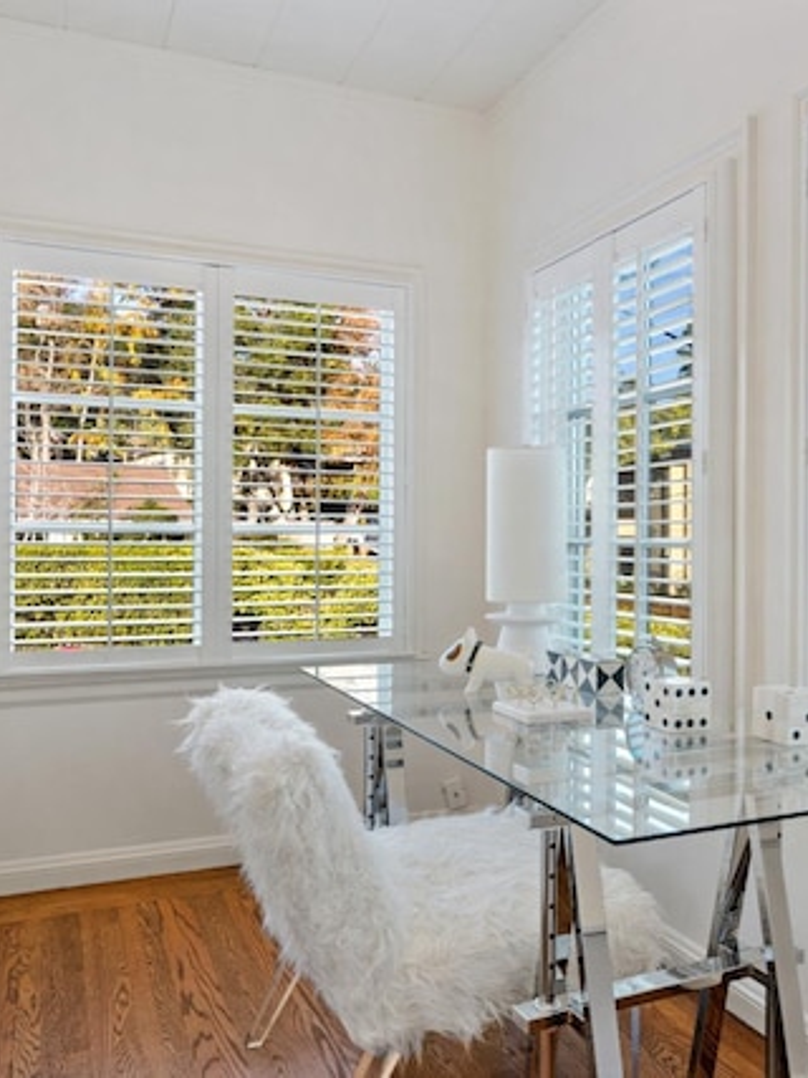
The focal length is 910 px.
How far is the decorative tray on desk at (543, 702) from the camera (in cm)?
199.0
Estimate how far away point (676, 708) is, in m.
1.85
